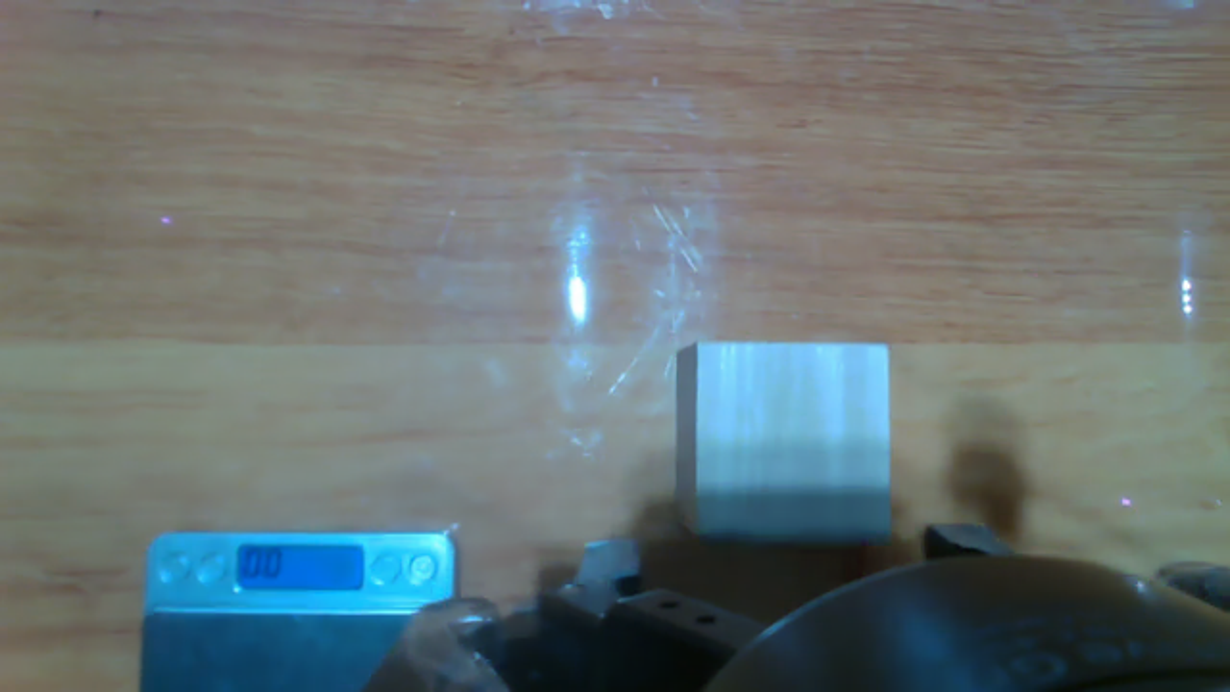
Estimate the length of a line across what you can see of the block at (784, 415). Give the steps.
Real size ≈ 5.9 cm
Edge pixels: (784, 345), (784, 541)
Apparent size = 541 - 345 = 196 px
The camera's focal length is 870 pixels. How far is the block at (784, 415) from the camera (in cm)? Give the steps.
Distance from the camera = focal length · real size / apparent size = 870 · 5.9 / 196 = 26.2 cm
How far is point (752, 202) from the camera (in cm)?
32.4
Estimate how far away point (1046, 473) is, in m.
0.321
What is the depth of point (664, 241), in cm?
32.3
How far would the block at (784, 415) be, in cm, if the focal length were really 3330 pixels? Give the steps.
Distance from the camera = focal length · real size / apparent size = 3330 · 5.9 / 196 = 100.2 cm
